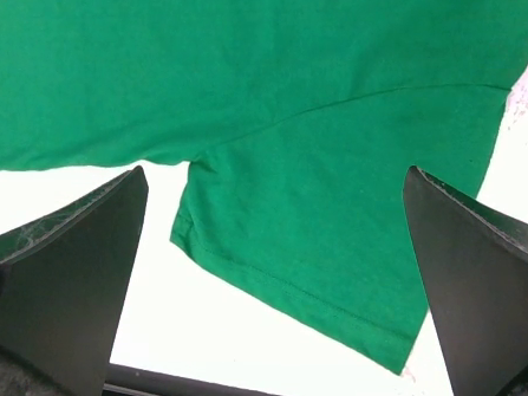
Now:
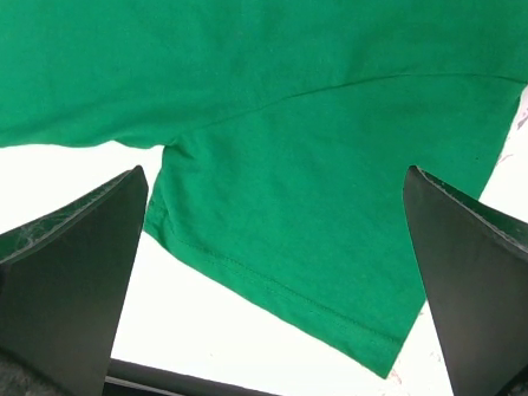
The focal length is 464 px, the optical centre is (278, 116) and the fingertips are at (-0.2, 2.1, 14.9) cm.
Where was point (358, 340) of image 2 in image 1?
[372, 338]
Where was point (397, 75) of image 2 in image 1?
[395, 88]
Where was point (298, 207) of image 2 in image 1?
[312, 214]
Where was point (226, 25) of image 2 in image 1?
[243, 52]
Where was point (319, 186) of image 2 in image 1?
[330, 193]
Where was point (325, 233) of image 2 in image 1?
[337, 237]
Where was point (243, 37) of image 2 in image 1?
[259, 61]
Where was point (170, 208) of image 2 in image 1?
[195, 219]
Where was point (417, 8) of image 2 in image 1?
[409, 29]
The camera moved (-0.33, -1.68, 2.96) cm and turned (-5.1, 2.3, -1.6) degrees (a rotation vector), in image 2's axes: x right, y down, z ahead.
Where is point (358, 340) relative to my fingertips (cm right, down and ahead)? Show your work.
Match in image 1: (372, 338)
Lens distortion: small
With the camera's turn undone = (372, 338) rotated by (5.1, -2.3, 1.6) degrees = (344, 290)
Parallax in y = 290 − 340 = -50 px
Pixels from centre = 290 − 116 = 174 px
Depth = (focal length × move down − pixels from centre × move ahead) ÷ parallax = (464 × (-1.68) − 174 × 2.96) ÷ (-50) = (-779.52 − 515.04) ÷ (-50) = -1294.56 ÷ (-50) = 25.9 cm
Right of the camera = (x − centre x) × depth ÷ focal length = (358 − 278) × 25.9 ÷ 464 = 4.5 cm
Down from the camera = (y − centre y) × depth ÷ focal length = (340 − 116) × 25.9 ÷ 464 = 12.5 cm
From the fingertips = (right, down, depth) − fingertips = (4.5, 12.5, 25.9) − (-0.2, 2.1, 14.9) = (4.7, 10.4, 11.0) cm
Would the fingertips close on that exact spot? no
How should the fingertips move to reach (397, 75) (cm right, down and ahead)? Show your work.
Match in image 1: (395, 88)
Lens distortion: small
With the camera's turn undone = (395, 88) rotated by (5.1, -2.3, 1.6) degrees = (378, 50)
Parallax in y = 50 − 75 = -25 px
Pixels from centre = 50 − 116 = -66 px
Depth = (focal length × move down − pixels from centre × move ahead) ÷ parallax = (464 × (-1.68) − (-66) × 2.96) ÷ (-25) = (-779.52 − (-195.36)) ÷ (-25) = -584.16 ÷ (-25) = 23.4 cm
Right of the camera = (x − centre x) × depth ÷ focal length = (397 − 278) × 23.4 ÷ 464 = 6.0 cm
Down from the camera = (y − centre y) × depth ÷ focal length = (75 − 116) × 23.4 ÷ 464 = -2.1 cm
From the fingertips = (right, down, depth) − fingertips = (6.0, -2.1, 23.4) − (-0.2, 2.1, 14.9) = (6.2, -4.2, 8.5) cm
Would the fingertips close on that exact spot? no
